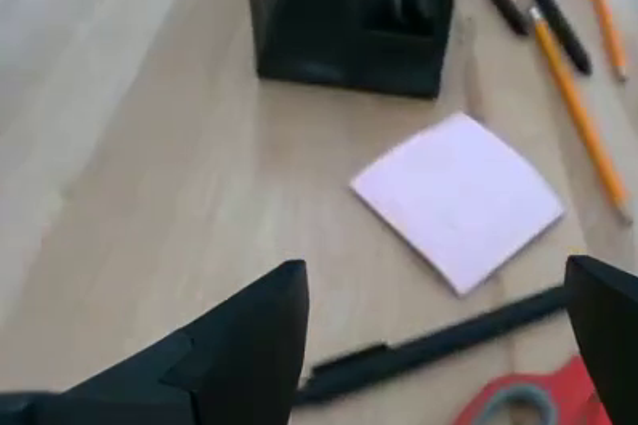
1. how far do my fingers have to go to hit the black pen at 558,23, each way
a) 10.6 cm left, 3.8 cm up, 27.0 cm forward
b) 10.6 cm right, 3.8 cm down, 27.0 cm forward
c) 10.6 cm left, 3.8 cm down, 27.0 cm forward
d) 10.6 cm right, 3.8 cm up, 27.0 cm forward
d)
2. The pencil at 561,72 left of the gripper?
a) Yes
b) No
b)
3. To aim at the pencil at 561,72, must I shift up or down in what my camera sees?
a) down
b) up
b)
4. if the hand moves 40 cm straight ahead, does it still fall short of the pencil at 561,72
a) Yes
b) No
b)
